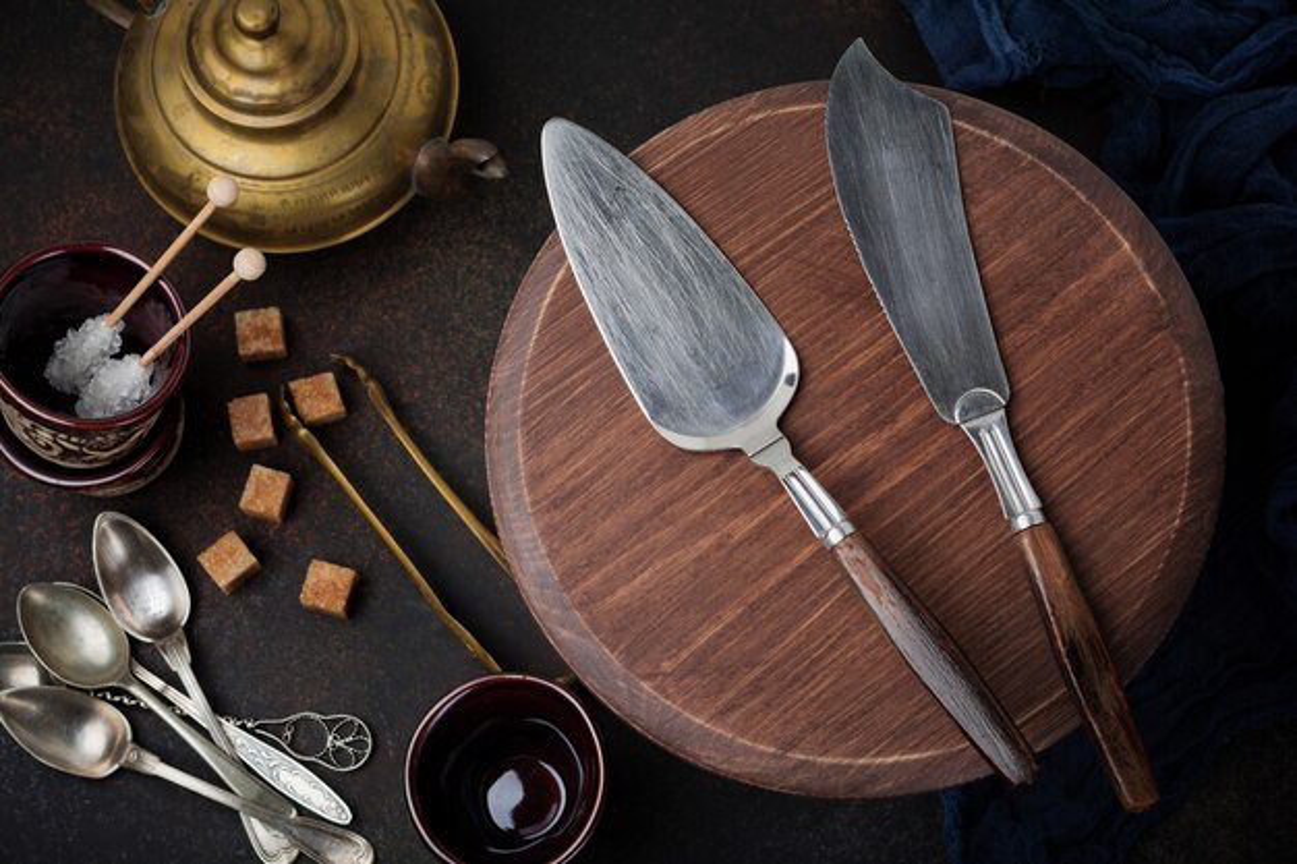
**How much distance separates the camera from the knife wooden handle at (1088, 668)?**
69.3 cm

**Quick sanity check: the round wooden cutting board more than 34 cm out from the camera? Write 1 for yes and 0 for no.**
1

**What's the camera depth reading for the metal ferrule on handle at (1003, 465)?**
71.8 cm

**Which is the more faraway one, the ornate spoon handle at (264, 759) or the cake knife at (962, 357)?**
The ornate spoon handle

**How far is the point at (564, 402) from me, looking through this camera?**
73.4 cm

